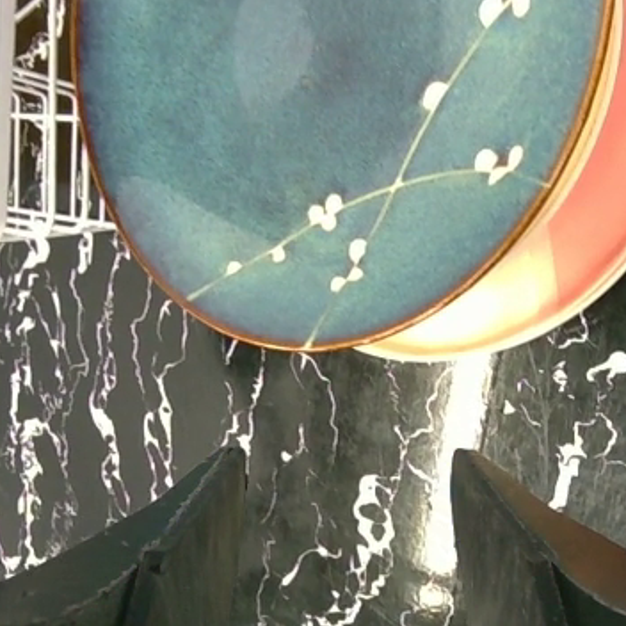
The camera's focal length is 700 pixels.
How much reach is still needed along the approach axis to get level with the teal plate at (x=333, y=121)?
14.8 centimeters
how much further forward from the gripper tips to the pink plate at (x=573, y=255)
12.1 centimeters
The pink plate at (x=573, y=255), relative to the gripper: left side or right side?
Right
